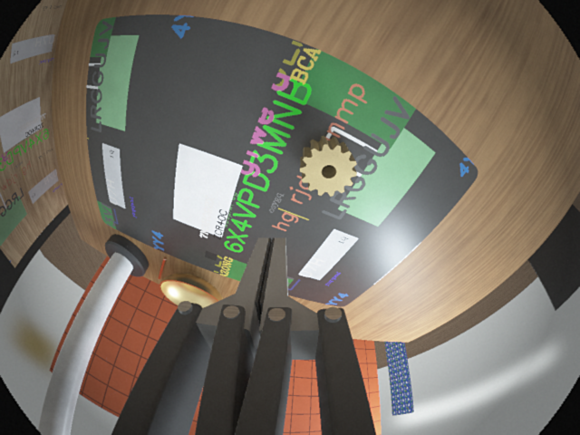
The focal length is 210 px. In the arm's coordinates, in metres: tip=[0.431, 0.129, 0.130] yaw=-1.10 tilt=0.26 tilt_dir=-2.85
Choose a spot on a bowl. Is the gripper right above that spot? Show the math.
Bowl: pixel (188, 292)
Where the gripper would land: (287, 169)
Offset right in the picture ≈ -0.187 m
Offset up in the picture ≈ -0.221 m
Picture right, in the arm's axes = (cos(yaw), sin(yaw)) = (cos(-1.10), sin(-1.10)) = (0.454, -0.891)
Picture up, in the arm's axes = (-sin(yaw), cos(yaw)) = (0.891, 0.454)
Move = offset right × picture right + offset up × picture up = -0.187 × (0.454, -0.891) + (-0.221) × (0.891, 0.454) = (-0.282, 0.066) m
New position = tip + move = (0.431, 0.129) + (-0.282, 0.066) = (0.149, 0.195) m
Length of the move = √((-0.282)² + 0.066²) = 0.290 m
Lined up (within 0.02 m)? 0.290 ≥ 0.02, so no
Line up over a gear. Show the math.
Gear: pixel (329, 173)
Where the gripper would land: (287, 169)
Offset right in the picture ≈ 0.034 m
Offset up in the picture ≈ 0.004 m
Picture right, in the arm's axes = (cos(yaw), sin(yaw)) = (cos(-1.10), sin(-1.10)) = (0.454, -0.891)
Picture up, in the arm's axes = (-sin(yaw), cos(yaw)) = (0.891, 0.454)
Move = offset right × picture right + offset up × picture up = 0.034 × (0.454, -0.891) + 0.004 × (0.891, 0.454) = (0.019, -0.028) m
New position = tip + move = (0.431, 0.129) + (0.019, -0.028) = (0.450, 0.101) m
Length of the move = √(0.019² + (-0.028)²) = 0.034 m
Lined up to begin with (within 0.02 m)? 0.034 ≥ 0.02, so no
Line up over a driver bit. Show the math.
Driver bit: pixel (162, 267)
Where the gripper would land: (287, 169)
Offset right in the picture ≈ -0.209 m
Offset up in the picture ≈ -0.155 m
Picture right, in the arm's axes = (cos(yaw), sin(yaw)) = (cos(-1.10), sin(-1.10)) = (0.454, -0.891)
Picture up, in the arm's axes = (-sin(yaw), cos(yaw)) = (0.891, 0.454)
Move = offset right × picture right + offset up × picture up = -0.209 × (0.454, -0.891) + (-0.155) × (0.891, 0.454) = (-0.233, 0.116) m
New position = tip + move = (0.431, 0.129) + (-0.233, 0.116) = (0.198, 0.245) m
Length of the move = √((-0.233)² + 0.116²) = 0.260 m
Lined up to begin with (within 0.02 m)? 0.260 ≥ 0.02, so no
